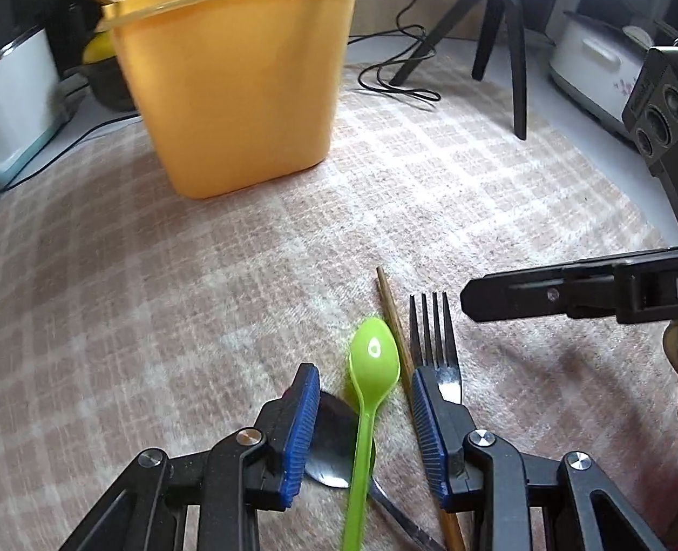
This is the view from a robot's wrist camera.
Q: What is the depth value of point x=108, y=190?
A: Approximately 21 cm.
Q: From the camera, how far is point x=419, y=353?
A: That's 16 cm.
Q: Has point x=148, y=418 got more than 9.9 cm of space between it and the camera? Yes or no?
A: yes
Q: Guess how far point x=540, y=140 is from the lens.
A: It's about 28 cm away.
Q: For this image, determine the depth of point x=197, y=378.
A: It's 14 cm away.
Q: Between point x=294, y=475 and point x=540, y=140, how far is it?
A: ~36 cm
